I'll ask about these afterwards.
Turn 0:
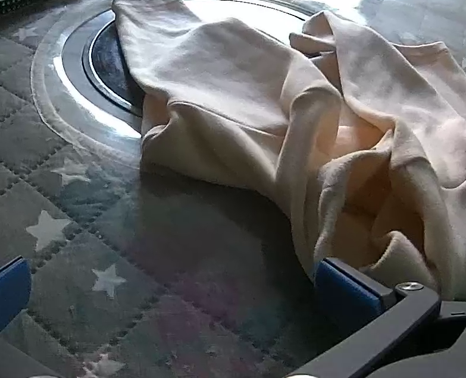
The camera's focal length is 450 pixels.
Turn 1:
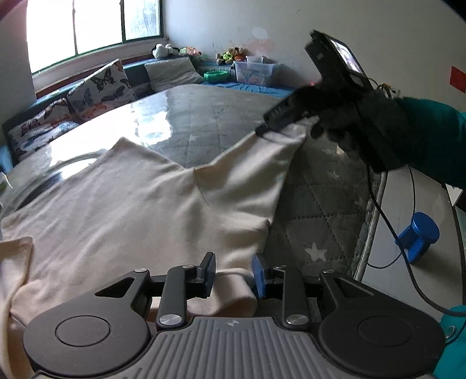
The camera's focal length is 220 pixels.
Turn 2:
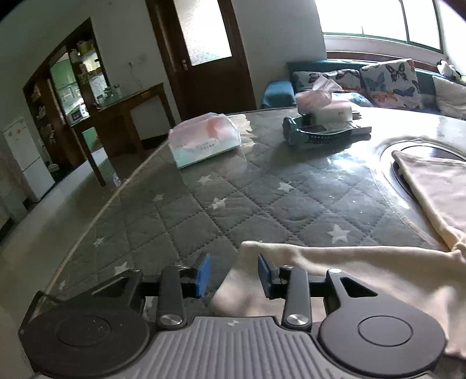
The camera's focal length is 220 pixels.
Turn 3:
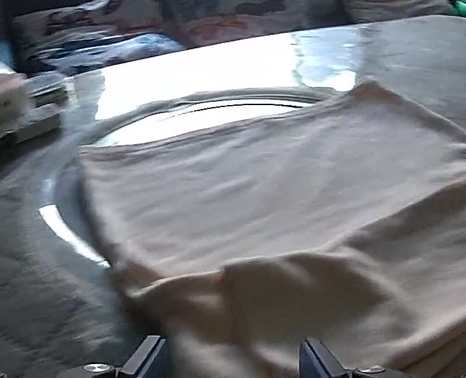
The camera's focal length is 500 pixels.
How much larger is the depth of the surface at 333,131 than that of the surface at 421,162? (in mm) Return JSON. {"estimate_mm": 62}
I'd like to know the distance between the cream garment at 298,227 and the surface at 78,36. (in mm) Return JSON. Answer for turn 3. {"estimate_mm": 1843}
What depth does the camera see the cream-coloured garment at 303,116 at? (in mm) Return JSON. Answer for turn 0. {"estimate_mm": 214}
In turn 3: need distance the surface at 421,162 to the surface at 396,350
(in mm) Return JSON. {"estimate_mm": 193}
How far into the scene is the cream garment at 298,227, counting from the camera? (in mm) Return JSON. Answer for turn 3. {"estimate_mm": 280}
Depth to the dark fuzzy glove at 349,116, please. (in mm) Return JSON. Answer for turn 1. {"estimate_mm": 199}
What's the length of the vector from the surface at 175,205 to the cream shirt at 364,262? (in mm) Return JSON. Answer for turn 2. {"estimate_mm": 244}
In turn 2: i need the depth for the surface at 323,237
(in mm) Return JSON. {"estimate_mm": 197}
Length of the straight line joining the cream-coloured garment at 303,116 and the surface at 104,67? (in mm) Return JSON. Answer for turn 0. {"estimate_mm": 190}
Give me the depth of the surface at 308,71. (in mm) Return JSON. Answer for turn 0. {"estimate_mm": 238}
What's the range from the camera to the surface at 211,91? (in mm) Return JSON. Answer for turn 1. {"estimate_mm": 613}
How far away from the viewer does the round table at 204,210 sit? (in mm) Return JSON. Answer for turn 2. {"estimate_mm": 271}
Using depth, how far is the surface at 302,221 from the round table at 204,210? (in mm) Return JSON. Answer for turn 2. {"estimate_mm": 122}
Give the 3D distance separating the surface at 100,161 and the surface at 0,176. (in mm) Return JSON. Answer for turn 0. {"estimate_mm": 61}
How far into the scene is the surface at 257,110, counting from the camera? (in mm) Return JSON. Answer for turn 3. {"estimate_mm": 448}
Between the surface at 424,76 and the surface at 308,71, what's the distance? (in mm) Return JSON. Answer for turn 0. {"estimate_mm": 179}
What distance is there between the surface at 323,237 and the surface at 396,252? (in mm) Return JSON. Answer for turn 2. {"estimate_mm": 76}
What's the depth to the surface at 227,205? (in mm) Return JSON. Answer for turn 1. {"estimate_mm": 224}
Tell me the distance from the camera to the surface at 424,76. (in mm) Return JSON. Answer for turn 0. {"estimate_mm": 357}
